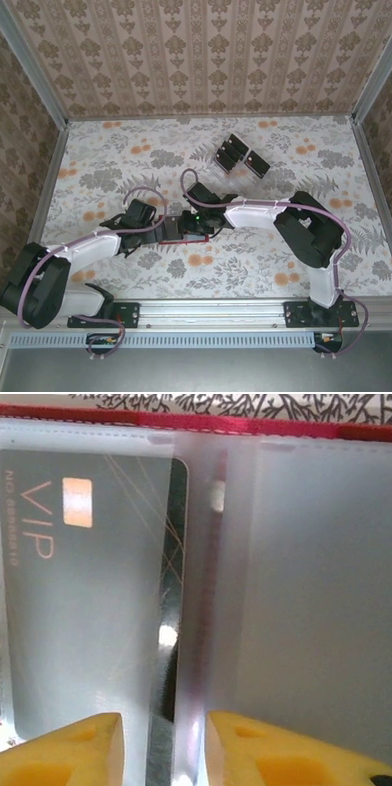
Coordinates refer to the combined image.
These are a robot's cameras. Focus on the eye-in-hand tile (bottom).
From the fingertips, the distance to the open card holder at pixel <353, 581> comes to 50 millimetres.
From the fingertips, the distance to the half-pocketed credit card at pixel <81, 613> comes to 39 millimetres.
